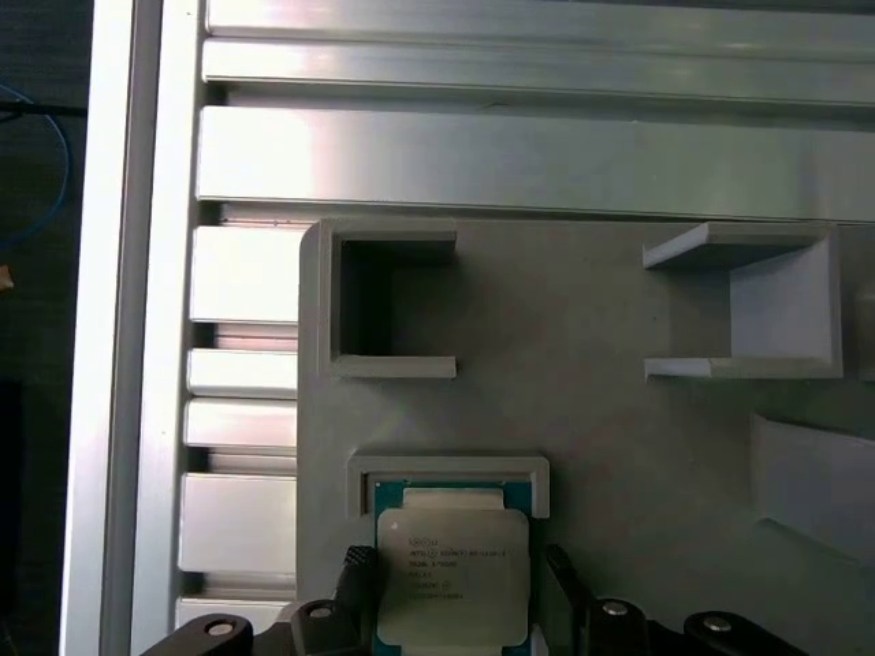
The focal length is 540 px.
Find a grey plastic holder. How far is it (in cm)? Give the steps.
Location: (782, 265)
Opposite edges: (743, 224), (743, 377)
Size in pixels = 377 - 224 = 153 px
Physical size: about 3.7 cm
Distance from the camera = focal length * physical size / size in pixels = 540 * 3.7 / 153 = 13.1 cm
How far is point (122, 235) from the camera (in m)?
0.17
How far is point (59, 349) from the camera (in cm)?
100.3
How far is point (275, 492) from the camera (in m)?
0.17
